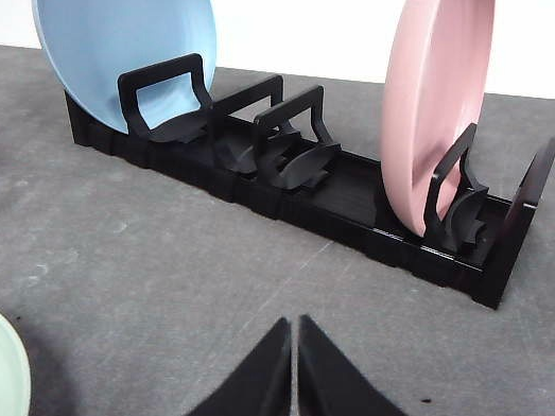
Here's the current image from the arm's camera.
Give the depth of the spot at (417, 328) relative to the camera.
The photo places the spot at (417, 328) at a depth of 0.289 m.
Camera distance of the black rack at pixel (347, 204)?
Along the camera's viewing axis, the black rack at pixel (347, 204) is 0.399 m out.
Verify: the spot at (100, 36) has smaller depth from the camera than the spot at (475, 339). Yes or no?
no
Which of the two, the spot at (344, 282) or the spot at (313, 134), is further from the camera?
Looking at the spot at (344, 282) and the spot at (313, 134), the one further back is the spot at (313, 134).
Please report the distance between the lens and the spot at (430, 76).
The spot at (430, 76) has a depth from the camera of 0.342 m.
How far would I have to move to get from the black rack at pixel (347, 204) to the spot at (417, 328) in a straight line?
As the crow flies, the black rack at pixel (347, 204) to the spot at (417, 328) is 0.136 m.
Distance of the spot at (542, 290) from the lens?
From the lens, the spot at (542, 290) is about 0.324 m away.
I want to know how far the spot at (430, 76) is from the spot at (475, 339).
The distance of the spot at (430, 76) from the spot at (475, 339) is about 0.182 m.
